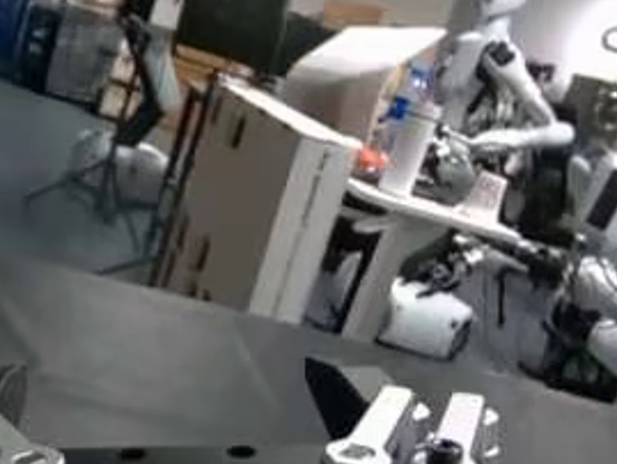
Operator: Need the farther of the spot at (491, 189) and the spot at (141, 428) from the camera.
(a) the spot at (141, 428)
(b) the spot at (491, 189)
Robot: b
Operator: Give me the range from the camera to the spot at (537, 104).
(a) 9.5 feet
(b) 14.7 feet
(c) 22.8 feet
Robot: a
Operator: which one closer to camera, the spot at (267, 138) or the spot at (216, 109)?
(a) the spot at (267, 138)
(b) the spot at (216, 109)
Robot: a
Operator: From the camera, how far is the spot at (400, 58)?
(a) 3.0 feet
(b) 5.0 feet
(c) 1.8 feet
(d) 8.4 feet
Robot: d
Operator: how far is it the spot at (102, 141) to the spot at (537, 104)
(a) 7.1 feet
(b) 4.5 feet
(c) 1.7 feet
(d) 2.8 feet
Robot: a
